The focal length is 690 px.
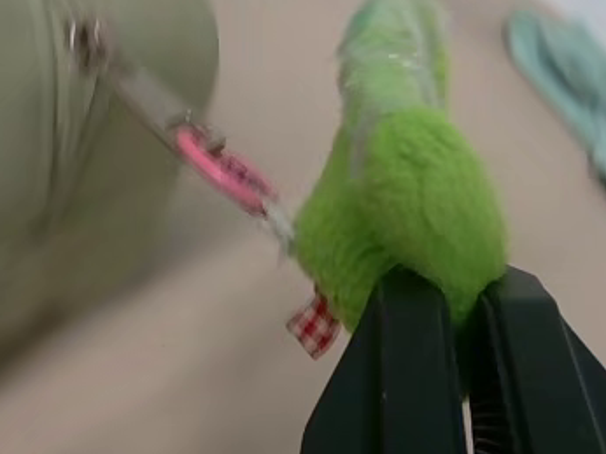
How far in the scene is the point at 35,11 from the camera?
0.154m

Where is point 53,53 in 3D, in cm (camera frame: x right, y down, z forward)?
(-5.5, -3.8, 15.7)

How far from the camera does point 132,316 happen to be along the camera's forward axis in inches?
10.42

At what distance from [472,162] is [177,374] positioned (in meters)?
0.198

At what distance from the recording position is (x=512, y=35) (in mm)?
531

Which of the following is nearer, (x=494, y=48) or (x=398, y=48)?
(x=398, y=48)

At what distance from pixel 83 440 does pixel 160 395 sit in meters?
0.030

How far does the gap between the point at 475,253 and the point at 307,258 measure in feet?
0.098

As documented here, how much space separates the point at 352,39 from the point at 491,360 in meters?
0.067

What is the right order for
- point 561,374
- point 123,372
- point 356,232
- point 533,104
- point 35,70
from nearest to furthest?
point 561,374
point 356,232
point 35,70
point 123,372
point 533,104

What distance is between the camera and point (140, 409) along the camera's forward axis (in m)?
0.246

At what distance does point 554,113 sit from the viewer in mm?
511

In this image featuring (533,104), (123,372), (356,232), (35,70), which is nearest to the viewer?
(356,232)

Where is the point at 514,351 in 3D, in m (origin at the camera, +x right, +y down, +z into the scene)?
(0.022, 0.013, 0.070)

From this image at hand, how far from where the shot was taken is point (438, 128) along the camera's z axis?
0.271ft

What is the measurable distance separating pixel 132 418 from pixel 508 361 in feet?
0.646

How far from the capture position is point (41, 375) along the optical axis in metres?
0.239

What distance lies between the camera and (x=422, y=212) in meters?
0.079

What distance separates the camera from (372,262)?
9.0 centimetres

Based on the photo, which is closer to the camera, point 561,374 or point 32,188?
point 561,374

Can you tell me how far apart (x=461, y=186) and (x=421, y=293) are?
0.013 meters

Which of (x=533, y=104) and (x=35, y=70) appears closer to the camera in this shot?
(x=35, y=70)

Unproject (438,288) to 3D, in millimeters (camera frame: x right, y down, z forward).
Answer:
(16, 7, 78)
